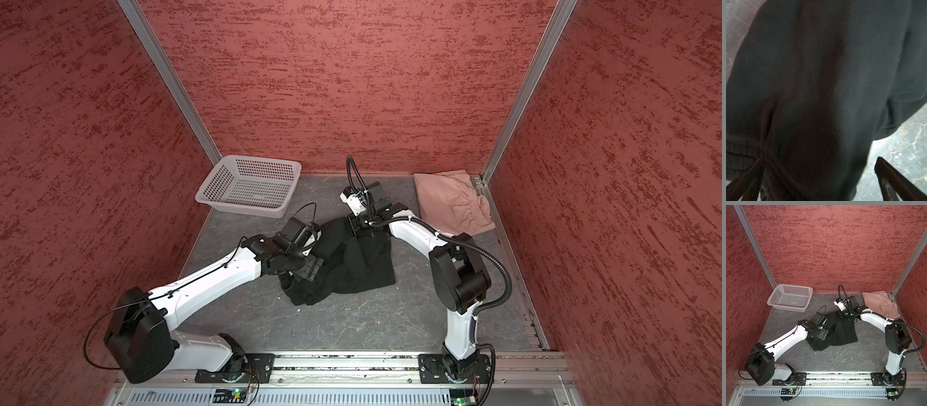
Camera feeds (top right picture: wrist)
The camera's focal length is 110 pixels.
**How far does the ribbed waistband at 733,161 sit from the gripper fingertips?**
0.097 metres

